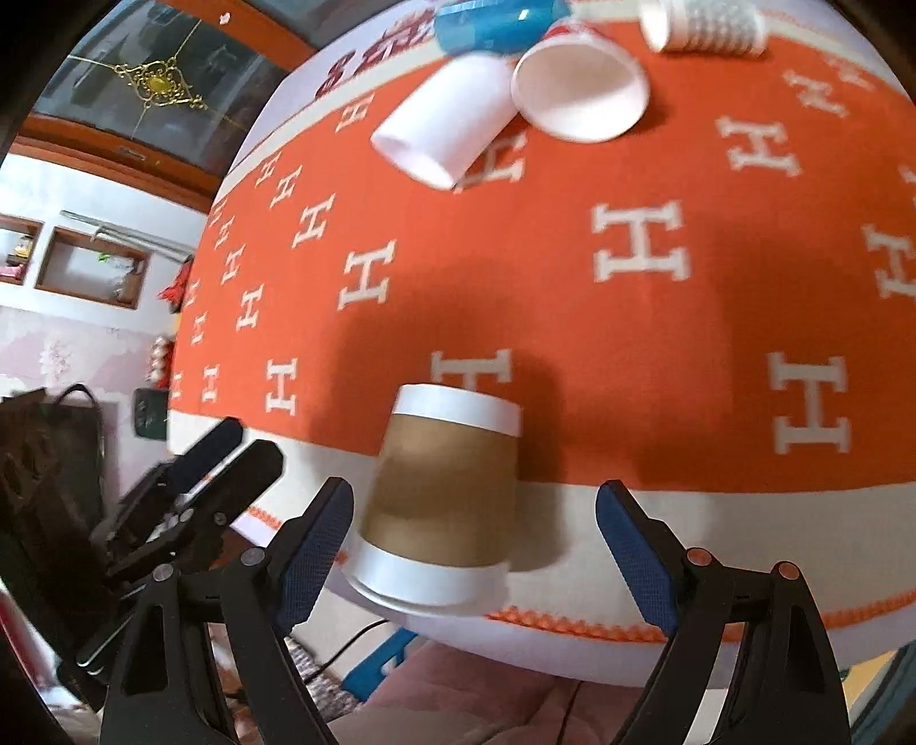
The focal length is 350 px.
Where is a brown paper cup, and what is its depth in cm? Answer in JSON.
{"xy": [430, 549], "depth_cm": 11.9}
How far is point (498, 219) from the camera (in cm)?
18.9
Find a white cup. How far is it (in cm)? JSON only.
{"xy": [446, 122], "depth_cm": 15.7}
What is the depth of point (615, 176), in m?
0.158
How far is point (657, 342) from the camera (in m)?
0.146
